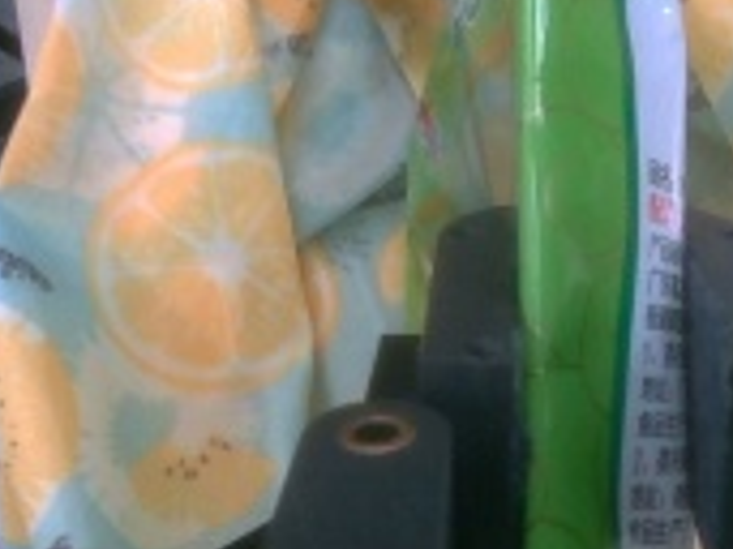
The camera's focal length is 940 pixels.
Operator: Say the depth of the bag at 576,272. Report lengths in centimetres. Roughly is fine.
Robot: 8 centimetres
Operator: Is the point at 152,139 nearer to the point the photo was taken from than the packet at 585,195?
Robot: no
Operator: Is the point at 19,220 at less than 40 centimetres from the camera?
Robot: yes
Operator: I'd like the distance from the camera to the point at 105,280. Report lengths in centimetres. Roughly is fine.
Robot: 19 centimetres
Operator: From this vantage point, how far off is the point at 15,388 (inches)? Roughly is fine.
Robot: 7 inches
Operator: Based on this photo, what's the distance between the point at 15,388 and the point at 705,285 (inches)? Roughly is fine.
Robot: 5 inches
